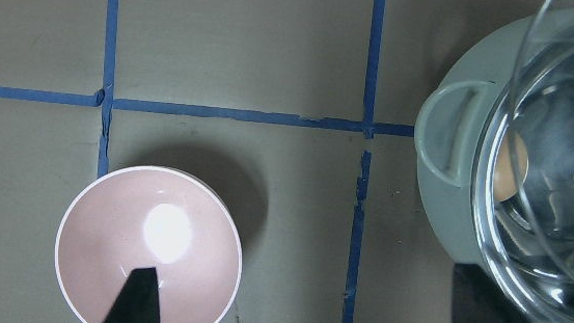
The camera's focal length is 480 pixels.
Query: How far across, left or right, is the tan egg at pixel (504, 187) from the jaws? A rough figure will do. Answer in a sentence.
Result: It comes to 17 cm right.
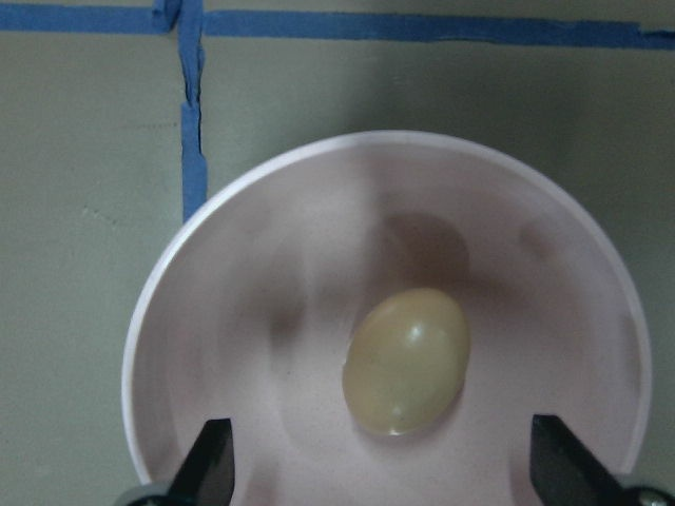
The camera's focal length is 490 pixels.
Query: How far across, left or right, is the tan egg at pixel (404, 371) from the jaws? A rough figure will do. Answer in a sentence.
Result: It comes to 1 cm right.
